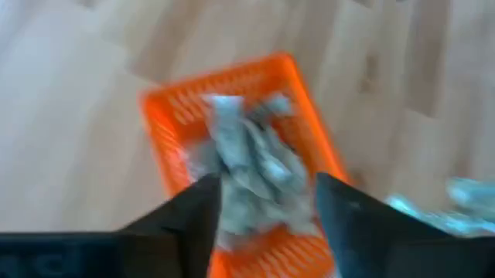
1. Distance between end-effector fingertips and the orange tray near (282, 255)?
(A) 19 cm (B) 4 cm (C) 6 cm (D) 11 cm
(D) 11 cm
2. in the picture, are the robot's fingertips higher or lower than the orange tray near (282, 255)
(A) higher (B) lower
(A) higher
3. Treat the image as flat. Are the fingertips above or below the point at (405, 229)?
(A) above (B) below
(A) above
